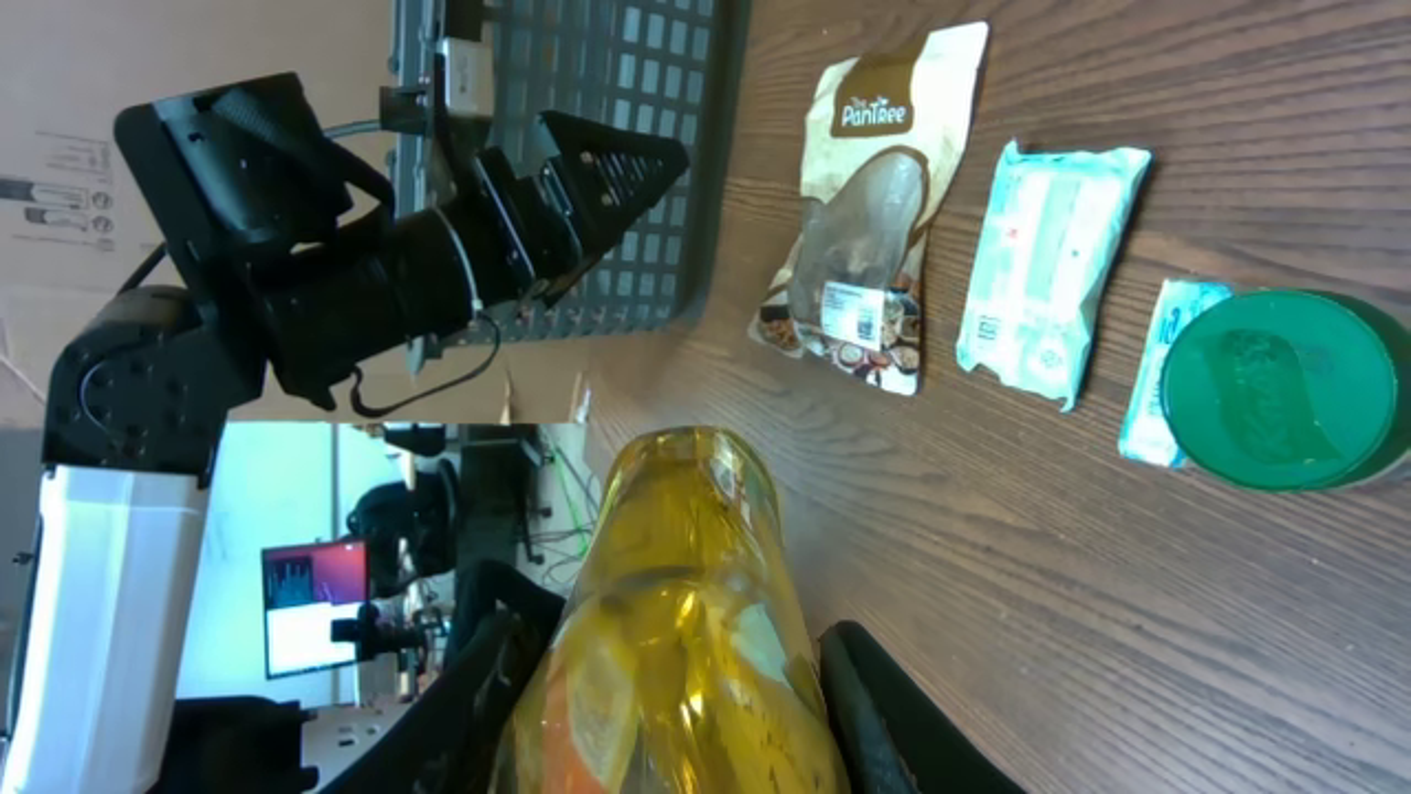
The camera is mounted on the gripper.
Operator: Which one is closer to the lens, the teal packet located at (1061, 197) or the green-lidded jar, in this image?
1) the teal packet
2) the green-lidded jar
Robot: 2) the green-lidded jar
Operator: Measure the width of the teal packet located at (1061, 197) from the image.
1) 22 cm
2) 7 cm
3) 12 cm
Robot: 2) 7 cm
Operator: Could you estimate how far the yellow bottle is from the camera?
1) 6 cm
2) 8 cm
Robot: 2) 8 cm
